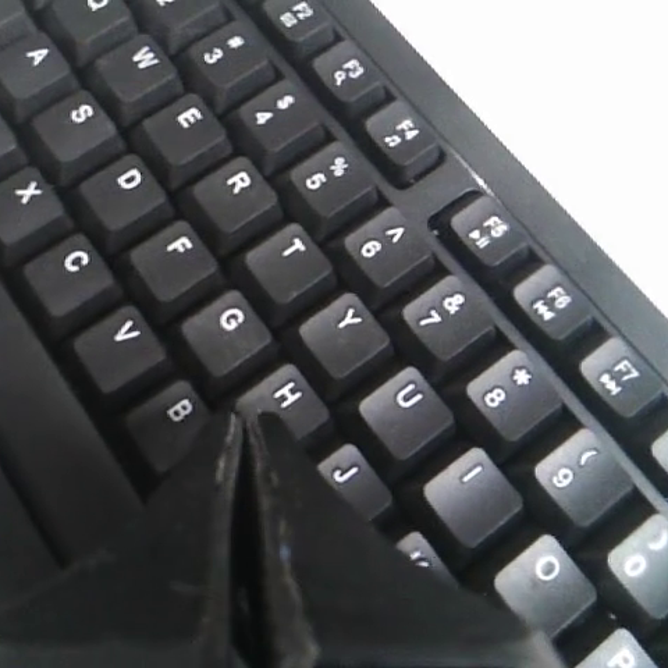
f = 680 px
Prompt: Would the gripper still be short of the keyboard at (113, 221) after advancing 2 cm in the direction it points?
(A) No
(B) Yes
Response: B

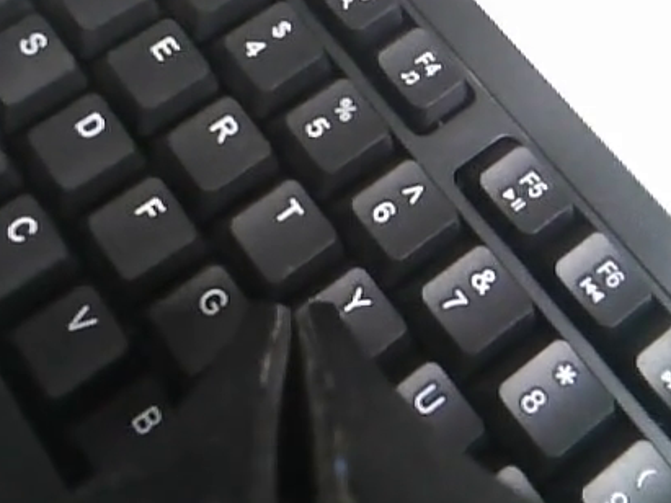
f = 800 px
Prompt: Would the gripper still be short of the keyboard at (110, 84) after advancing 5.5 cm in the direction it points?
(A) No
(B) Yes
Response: A

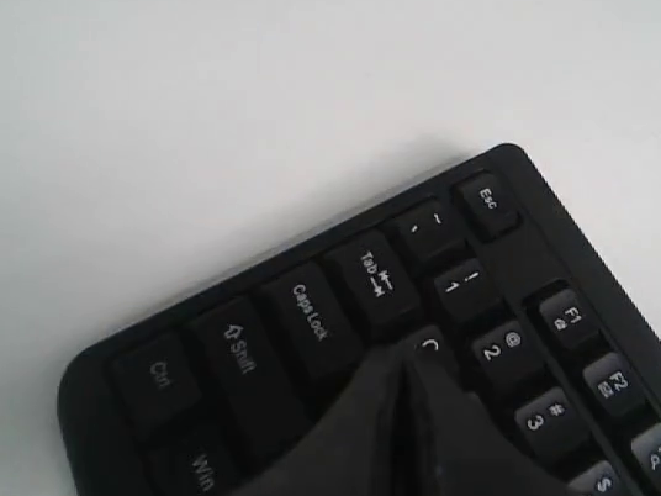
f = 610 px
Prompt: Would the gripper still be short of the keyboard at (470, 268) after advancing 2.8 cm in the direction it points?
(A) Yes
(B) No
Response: A

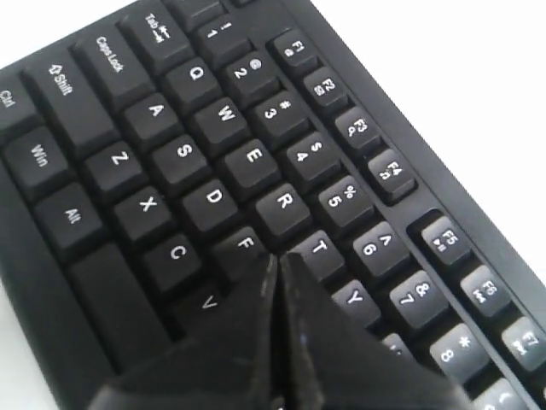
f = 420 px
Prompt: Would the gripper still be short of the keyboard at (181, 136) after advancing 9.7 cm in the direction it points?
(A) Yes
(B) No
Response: B

